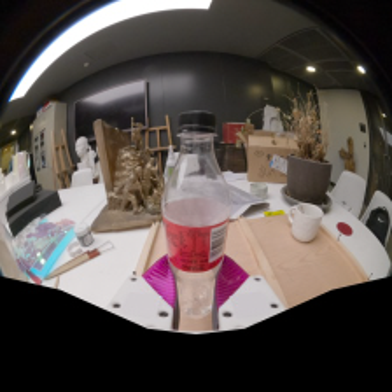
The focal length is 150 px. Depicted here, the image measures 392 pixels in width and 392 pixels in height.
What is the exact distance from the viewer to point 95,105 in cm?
185.1

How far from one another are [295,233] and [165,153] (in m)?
2.307

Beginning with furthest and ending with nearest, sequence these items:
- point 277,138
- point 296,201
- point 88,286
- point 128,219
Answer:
1. point 277,138
2. point 296,201
3. point 128,219
4. point 88,286

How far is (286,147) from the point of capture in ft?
2.387

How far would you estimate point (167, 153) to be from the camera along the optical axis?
2.379 metres

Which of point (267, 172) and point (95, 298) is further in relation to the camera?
point (267, 172)

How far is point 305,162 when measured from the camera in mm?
449

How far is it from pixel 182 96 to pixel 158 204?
2258 mm

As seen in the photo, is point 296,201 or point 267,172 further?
point 267,172

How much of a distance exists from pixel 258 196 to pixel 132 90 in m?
2.493

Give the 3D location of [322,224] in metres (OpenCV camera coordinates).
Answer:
(0.415, 0.098, 0.364)

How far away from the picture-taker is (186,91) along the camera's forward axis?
2070 mm

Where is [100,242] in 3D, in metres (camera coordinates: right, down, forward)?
(-0.307, 0.150, 0.399)

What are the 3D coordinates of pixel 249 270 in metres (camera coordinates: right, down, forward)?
(0.114, 0.164, 0.291)

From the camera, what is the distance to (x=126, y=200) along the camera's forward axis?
0.512 metres

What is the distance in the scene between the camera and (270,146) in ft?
2.485

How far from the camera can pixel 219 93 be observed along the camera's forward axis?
2.123m

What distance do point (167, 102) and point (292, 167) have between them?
2.274 m

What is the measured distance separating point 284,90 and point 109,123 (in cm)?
354.6

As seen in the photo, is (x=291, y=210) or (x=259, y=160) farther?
(x=259, y=160)

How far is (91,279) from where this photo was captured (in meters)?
0.258

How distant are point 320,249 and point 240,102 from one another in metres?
2.616

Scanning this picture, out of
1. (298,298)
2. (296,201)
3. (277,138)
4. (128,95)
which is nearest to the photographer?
(298,298)
